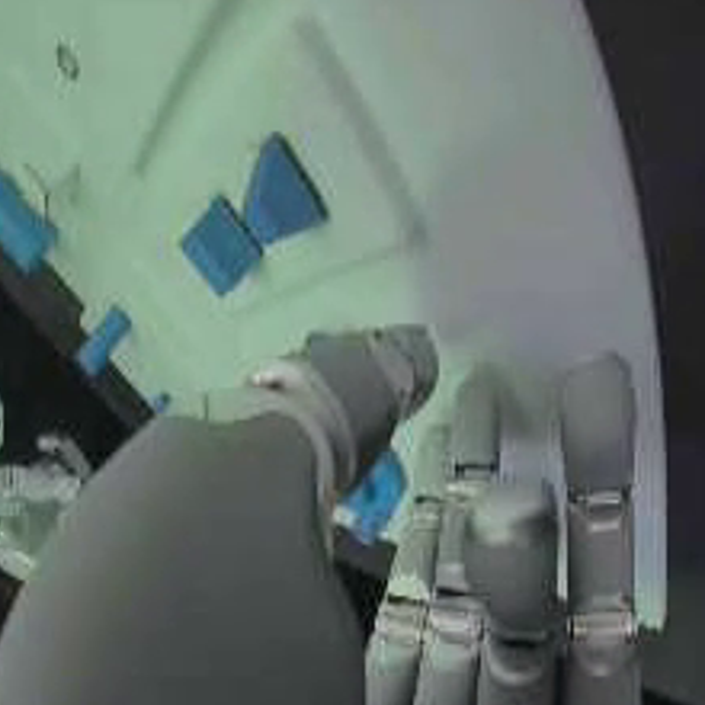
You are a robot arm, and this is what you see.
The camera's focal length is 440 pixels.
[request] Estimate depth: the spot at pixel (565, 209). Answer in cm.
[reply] 9.7
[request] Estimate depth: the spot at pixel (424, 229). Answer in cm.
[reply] 12.1
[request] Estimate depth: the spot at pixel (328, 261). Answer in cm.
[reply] 13.7
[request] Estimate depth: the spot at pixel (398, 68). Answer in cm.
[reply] 9.9
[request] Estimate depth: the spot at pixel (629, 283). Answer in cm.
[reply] 9.7
